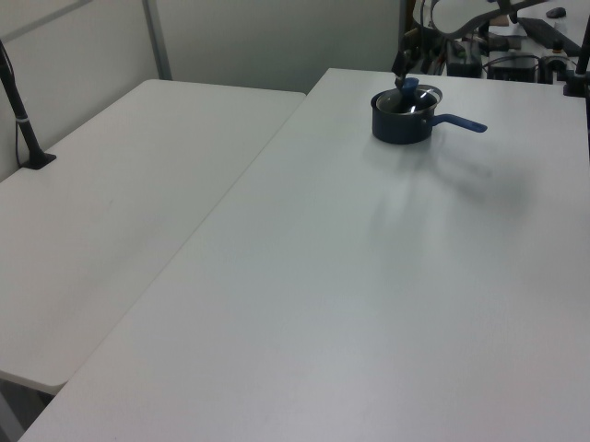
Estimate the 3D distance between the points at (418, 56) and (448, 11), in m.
0.241
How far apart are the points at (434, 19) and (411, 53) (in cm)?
19.6
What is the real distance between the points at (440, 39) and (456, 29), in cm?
19.4
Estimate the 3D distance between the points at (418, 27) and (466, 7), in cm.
21.3
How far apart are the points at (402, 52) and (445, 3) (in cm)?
22.2
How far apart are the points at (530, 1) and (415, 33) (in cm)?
31.9
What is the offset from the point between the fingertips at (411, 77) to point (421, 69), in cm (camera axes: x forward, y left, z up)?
1.9, -2.9, 2.5
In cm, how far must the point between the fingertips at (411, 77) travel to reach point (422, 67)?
4.4
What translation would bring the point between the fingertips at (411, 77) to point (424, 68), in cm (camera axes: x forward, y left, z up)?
1.0, -3.4, 2.5
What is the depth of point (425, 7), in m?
1.196
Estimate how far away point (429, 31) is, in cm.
123.9
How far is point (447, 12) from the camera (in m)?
1.066
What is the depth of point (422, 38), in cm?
125.5
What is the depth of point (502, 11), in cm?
101.3
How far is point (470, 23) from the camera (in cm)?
106.1
